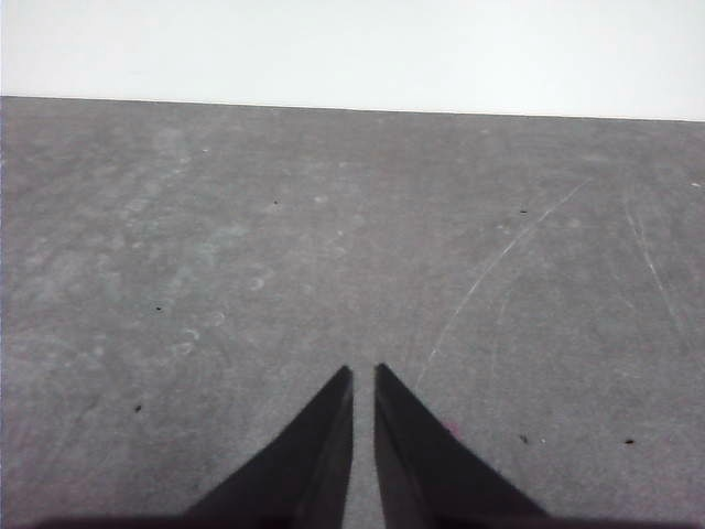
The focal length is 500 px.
Figure out whether the long pale scratch at (477, 283) or the spot at pixel (334, 343) is nearer the camera.
Answer: spot at pixel (334, 343)
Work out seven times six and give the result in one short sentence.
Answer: Seven times six is forty-two.
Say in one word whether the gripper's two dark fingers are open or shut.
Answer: Open
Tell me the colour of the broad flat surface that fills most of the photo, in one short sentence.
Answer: The surface is grey.
closest to cam between the spot at pixel (305, 370) and the spot at pixel (201, 290)?
Answer: spot at pixel (305, 370)
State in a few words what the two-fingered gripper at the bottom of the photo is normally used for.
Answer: Grasping and holding objects
